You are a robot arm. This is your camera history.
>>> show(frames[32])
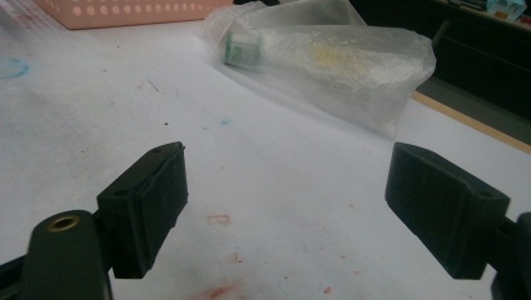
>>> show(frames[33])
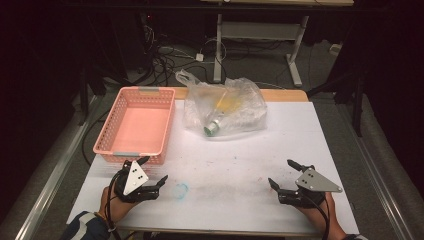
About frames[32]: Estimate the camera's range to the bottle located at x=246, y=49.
About 31.8 cm.
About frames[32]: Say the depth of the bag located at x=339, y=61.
About 29.0 cm.
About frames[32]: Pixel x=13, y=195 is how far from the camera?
About 15.5 cm.
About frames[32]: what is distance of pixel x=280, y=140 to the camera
About 24.7 cm.
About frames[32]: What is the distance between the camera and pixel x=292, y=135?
About 25.7 cm.
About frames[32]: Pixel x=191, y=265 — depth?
About 14.7 cm.
